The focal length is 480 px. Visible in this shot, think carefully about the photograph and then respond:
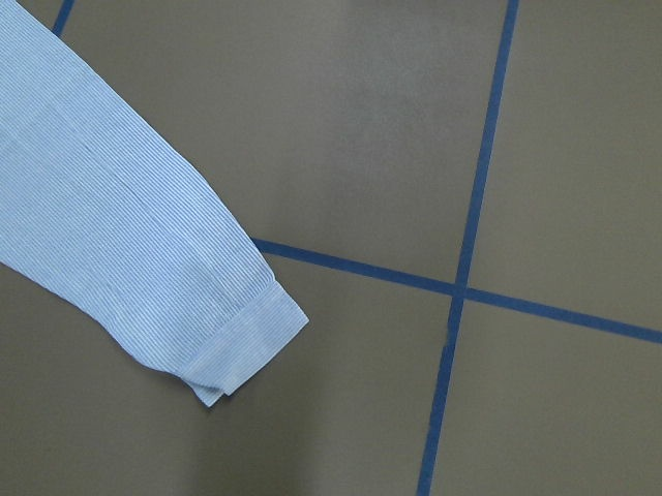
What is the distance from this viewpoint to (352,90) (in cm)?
42.4

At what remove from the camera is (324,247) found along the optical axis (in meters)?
0.398

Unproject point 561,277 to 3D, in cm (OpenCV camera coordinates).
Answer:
(18.9, 2.6, 39.4)

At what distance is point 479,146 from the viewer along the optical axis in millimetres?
415

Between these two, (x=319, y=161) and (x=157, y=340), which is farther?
(x=319, y=161)

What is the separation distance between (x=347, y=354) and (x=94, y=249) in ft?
0.739

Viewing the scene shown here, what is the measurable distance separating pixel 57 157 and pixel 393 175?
289mm

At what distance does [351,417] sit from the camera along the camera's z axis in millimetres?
373

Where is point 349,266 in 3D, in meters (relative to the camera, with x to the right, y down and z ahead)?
(0.014, 0.016, 0.395)

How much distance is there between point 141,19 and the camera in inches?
17.14

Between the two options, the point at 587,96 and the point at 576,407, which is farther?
the point at 587,96

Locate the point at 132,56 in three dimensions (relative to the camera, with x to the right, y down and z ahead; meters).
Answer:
(-0.179, -0.171, 0.428)

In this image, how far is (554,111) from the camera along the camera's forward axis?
1.385 ft

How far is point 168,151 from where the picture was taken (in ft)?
1.352

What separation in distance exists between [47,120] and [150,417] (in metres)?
0.269

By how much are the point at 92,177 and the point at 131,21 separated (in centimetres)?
15.1

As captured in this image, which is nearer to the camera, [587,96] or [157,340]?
[157,340]

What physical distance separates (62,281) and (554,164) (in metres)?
0.424

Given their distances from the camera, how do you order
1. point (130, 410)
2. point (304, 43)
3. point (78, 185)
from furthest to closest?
1. point (304, 43)
2. point (78, 185)
3. point (130, 410)

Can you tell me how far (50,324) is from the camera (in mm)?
384

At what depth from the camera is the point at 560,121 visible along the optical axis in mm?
420

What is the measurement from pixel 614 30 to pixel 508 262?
24.5 centimetres

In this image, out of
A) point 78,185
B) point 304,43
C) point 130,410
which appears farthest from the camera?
point 304,43
